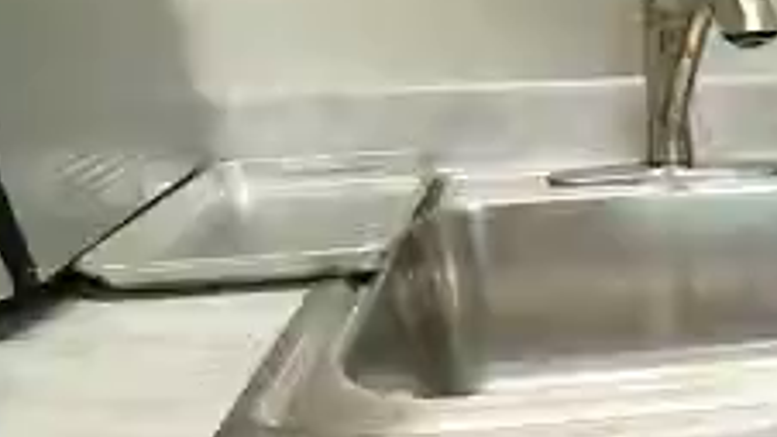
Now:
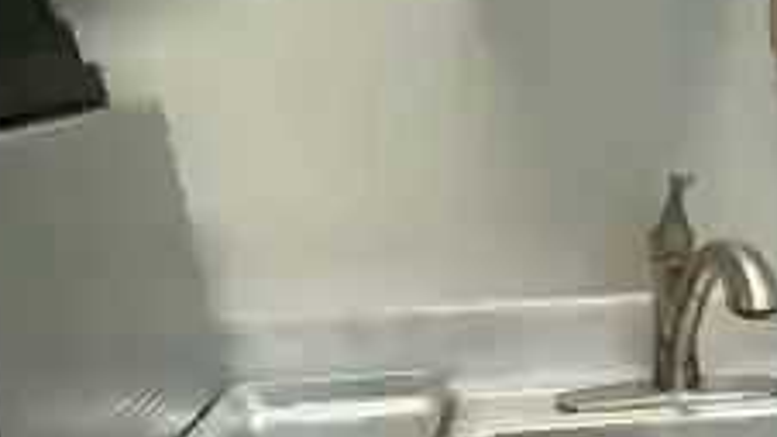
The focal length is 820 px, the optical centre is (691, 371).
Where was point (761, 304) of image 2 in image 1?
[754, 26]
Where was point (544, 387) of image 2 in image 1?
[534, 169]
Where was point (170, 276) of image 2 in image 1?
[146, 26]
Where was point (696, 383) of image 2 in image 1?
[689, 160]
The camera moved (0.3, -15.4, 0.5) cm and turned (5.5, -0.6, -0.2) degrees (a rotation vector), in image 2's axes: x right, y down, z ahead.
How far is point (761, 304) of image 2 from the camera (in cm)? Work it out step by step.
Match in image 1: (754, 26)
Lens distortion: small
With the camera's turn undone = (754, 26) rotated by (-5.5, 0.6, 0.2) degrees = (761, 115)
Parallax in y = 115 − 304 = -189 px
Pixels from centre = 115 − 371 = -256 px
Depth = (focal length × move down − pixels from centre × move ahead) / parallax = (820 × (-15.4) − (-256) × 0.5) / (-189) = (-12628 − (-128)) / (-189) = -12500 / (-189) = 66.1 cm
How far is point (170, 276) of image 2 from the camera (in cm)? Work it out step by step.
Match in image 1: (146, 26)
Lens distortion: small
With the camera's turn undone = (146, 26) rotated by (-5.5, 0.6, 0.2) degrees = (178, 115)
Parallax in y = 115 − 276 = -161 px
Pixels from centre = 115 − 371 = -256 px
Depth = (focal length × move down − pixels from centre × move ahead) / parallax = (820 × (-15.4) − (-256) × 0.5) / (-161) = (-12628 − (-128)) / (-161) = -12500 / (-161) = 77.6 cm
